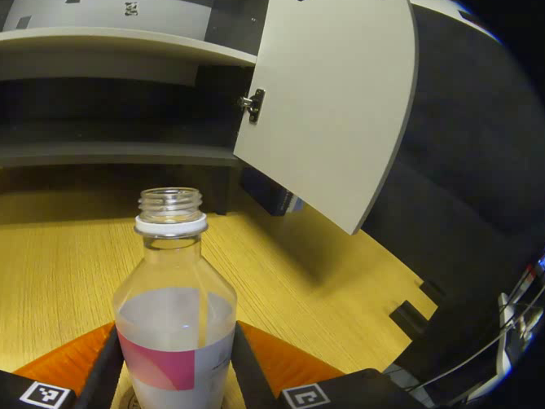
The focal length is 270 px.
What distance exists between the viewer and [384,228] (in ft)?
2.07

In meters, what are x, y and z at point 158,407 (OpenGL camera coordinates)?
(-0.044, -0.118, -0.084)

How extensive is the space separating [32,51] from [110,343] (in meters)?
0.52

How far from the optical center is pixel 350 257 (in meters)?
0.42

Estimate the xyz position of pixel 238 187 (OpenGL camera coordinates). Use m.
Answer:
(-0.066, 0.037, -0.509)

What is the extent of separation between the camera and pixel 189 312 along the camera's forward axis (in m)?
0.09

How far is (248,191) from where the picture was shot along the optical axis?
1.628 ft

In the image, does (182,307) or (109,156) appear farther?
(109,156)

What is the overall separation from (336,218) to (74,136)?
0.34 metres

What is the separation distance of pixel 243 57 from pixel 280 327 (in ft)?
1.22

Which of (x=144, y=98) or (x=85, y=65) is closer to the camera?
(x=85, y=65)

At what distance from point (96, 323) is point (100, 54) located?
1.681 ft

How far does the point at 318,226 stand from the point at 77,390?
0.46 meters

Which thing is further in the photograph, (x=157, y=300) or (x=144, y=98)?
(x=144, y=98)

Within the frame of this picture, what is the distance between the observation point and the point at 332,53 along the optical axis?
232mm

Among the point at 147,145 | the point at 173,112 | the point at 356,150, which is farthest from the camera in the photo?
the point at 173,112

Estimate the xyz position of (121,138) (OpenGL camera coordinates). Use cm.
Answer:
(-19.9, 10.9, -30.3)

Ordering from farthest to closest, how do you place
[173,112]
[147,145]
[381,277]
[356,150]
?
[173,112], [381,277], [147,145], [356,150]

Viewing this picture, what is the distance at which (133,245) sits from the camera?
0.858 feet

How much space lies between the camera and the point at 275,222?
0.43 meters

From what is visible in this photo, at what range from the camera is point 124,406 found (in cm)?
10.7

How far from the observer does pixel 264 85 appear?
1.013ft

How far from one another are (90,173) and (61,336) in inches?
13.51
